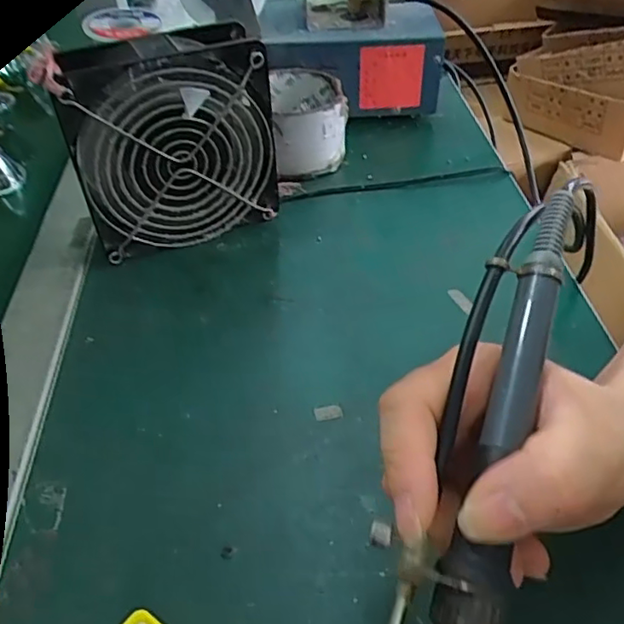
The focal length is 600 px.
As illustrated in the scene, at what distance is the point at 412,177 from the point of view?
17.83 inches

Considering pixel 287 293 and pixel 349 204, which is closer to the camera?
pixel 287 293

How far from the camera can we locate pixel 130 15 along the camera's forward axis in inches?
21.12

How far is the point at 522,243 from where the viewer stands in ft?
0.687

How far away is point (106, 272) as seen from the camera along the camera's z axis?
0.382 metres

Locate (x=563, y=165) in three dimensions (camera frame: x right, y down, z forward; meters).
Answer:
(0.361, -0.210, 0.870)

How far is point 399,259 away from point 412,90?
0.603 ft

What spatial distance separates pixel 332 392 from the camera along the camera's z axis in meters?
0.311

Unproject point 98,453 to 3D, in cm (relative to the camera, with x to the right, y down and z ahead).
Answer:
(-10.2, 6.8, 28.8)

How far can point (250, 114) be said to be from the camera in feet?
1.188

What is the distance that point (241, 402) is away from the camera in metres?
0.306

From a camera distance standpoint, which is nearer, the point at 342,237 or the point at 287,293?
the point at 287,293

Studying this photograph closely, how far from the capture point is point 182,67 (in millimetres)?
334

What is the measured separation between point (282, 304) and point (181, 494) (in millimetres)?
130

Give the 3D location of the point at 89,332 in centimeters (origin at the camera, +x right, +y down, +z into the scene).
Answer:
(-12.7, 1.2, 34.5)

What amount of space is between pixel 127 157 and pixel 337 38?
22.5 centimetres

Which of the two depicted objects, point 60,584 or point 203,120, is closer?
point 60,584

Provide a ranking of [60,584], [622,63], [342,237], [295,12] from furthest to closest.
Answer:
1. [622,63]
2. [295,12]
3. [342,237]
4. [60,584]

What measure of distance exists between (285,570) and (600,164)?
799 mm

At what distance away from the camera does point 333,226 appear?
41.5 cm

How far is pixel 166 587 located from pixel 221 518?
3.5 cm

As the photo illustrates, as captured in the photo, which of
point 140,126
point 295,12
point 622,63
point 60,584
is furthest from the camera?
point 622,63

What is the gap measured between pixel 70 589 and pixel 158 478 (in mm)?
55
